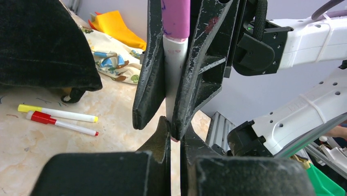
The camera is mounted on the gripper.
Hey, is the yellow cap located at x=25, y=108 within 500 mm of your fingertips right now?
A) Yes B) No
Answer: A) Yes
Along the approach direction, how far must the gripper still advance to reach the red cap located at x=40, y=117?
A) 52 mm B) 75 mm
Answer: B) 75 mm
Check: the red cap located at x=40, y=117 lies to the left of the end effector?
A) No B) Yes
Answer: B) Yes
